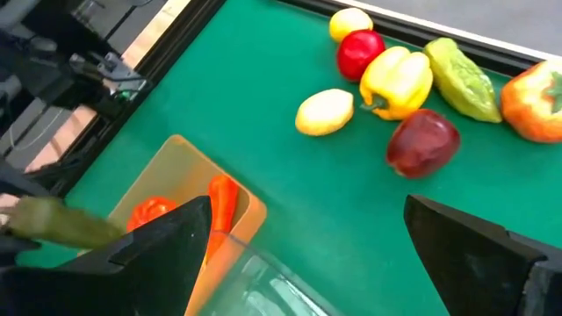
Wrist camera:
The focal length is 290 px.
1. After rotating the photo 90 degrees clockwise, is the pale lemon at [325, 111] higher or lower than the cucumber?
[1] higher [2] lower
2
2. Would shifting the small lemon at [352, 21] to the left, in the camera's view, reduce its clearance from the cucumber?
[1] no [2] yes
2
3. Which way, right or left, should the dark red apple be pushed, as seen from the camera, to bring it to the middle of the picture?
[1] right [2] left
2
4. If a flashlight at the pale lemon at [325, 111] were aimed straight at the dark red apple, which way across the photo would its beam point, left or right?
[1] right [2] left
1
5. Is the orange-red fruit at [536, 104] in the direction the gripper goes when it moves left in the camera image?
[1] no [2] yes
1
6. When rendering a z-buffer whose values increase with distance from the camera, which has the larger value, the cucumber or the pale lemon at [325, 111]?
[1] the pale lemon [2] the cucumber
1
